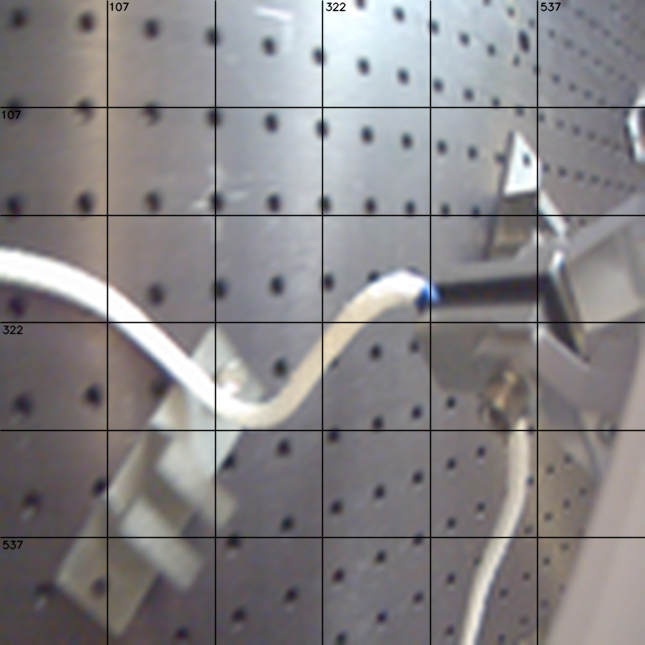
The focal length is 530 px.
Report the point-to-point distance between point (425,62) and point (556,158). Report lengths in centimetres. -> 13.0 cm
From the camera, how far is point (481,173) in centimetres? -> 28.3 cm
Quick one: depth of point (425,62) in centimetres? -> 25.6 cm
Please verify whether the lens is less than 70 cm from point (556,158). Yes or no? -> yes
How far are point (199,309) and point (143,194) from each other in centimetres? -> 3.8 cm
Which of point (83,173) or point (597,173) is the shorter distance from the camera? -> point (83,173)
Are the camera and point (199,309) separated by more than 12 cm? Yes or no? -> yes
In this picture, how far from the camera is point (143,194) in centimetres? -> 17.8 cm
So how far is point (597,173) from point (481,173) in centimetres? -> 15.2 cm
